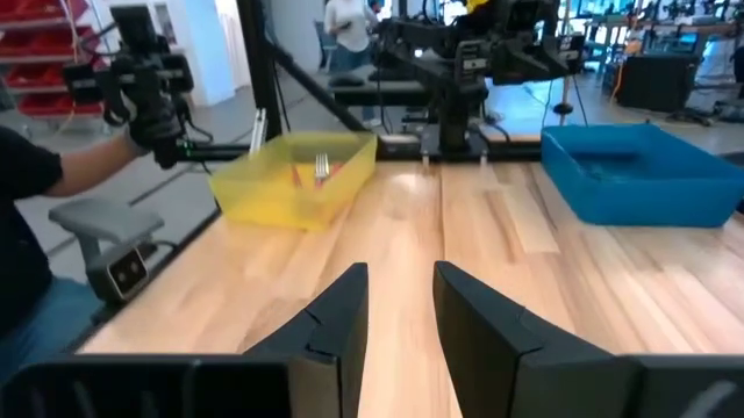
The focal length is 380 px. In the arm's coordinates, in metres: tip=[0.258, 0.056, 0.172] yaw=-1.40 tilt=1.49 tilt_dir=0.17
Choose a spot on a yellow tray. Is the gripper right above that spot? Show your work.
Yellow tray: pixel (259, 195)
Spot straight below the gripper: below the picture
Gap right in the picture ≈ -0.166 m
Gap up in the picture ≈ 0.390 m
Picture right, in the arm's axes = (cos(yaw), sin(yaw)) = (cos(-1.40), sin(-1.40)) = (0.170, -0.985)
Picture up, in the arm's axes = (-sin(yaw), cos(yaw)) = (0.985, 0.170)
Move = gap right × picture right + gap up × picture up = -0.166 × (0.170, -0.985) + 0.390 × (0.985, 0.170) = (0.356, 0.230) m
Target = tip + move = (0.258, 0.056) + (0.356, 0.230) = (0.614, 0.286) m
Distance to move = √(0.356² + 0.230²) = 0.424 m
Lined up (within 0.02 m)? 0.424 ≥ 0.02, so no
